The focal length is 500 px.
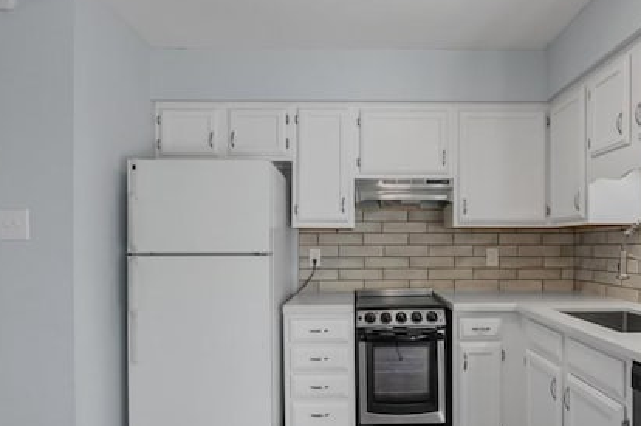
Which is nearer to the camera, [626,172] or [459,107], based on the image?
[626,172]

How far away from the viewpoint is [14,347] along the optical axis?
2.36m

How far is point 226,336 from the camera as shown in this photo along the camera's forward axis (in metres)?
2.67

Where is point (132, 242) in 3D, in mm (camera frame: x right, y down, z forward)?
(-986, 166, 2723)

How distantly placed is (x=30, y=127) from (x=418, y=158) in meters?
2.13

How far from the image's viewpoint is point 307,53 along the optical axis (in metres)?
3.32

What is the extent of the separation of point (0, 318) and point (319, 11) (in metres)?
2.19

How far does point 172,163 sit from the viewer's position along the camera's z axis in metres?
2.74

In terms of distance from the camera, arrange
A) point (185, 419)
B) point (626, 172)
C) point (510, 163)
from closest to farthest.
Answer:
point (626, 172), point (185, 419), point (510, 163)

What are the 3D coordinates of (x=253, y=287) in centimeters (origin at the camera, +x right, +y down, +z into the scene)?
(-35, 41, 268)

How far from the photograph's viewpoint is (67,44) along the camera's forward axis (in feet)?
8.15

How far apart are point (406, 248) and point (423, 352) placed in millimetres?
930

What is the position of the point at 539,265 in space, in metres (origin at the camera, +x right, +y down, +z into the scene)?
(1.59, 0.38, 3.47)

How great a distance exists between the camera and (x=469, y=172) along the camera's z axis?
3224 millimetres

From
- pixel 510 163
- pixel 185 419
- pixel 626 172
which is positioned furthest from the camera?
pixel 510 163

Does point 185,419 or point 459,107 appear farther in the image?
point 459,107

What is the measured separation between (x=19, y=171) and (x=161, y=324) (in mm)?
981

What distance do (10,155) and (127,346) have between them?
1.10 metres

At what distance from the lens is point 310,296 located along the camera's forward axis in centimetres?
333

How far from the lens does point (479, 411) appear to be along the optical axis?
2769 millimetres

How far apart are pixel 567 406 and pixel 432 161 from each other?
1.70m

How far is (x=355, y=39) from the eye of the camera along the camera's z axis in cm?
316

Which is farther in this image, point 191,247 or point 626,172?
point 191,247
